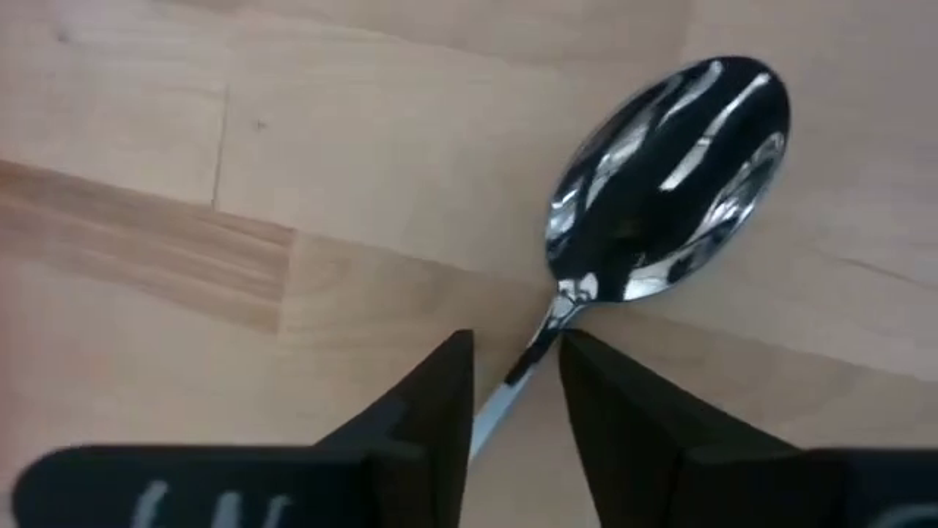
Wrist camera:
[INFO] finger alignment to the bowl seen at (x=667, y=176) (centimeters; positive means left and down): -3, -4
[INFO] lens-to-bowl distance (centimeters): 10
